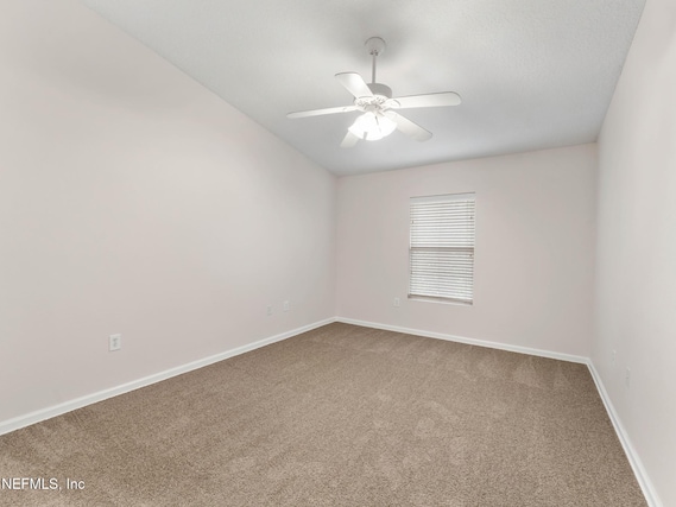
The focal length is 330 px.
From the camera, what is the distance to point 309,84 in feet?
9.28

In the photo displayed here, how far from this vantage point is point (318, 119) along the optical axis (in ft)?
11.2

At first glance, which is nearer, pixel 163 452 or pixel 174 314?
pixel 163 452

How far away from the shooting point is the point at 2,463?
65.9 inches

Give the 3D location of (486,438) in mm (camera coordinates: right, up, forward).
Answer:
(892, -1113, 1986)

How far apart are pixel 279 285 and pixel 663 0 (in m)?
3.69

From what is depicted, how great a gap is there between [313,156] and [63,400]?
11.5ft

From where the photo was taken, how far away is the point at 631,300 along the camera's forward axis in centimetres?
194

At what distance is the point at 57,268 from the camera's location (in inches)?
85.8

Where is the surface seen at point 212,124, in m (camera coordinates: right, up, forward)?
(-1.22, 1.25, 3.17)

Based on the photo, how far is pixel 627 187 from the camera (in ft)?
6.93

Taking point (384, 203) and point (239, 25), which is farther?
point (384, 203)

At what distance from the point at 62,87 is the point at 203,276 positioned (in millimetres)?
1734

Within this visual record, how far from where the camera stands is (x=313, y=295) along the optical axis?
182 inches

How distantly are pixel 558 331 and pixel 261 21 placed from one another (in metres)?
3.97

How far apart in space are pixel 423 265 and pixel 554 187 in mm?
1708

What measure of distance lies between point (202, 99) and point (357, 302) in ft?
10.7

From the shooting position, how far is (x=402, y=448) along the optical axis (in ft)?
6.16

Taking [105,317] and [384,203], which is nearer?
[105,317]

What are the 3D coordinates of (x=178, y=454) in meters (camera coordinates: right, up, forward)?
(-0.87, -1.09, 1.78)

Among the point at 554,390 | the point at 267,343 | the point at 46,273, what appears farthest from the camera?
the point at 267,343

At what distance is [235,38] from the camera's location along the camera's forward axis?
244 centimetres

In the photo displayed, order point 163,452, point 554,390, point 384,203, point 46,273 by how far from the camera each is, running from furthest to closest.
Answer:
point 384,203 → point 554,390 → point 46,273 → point 163,452
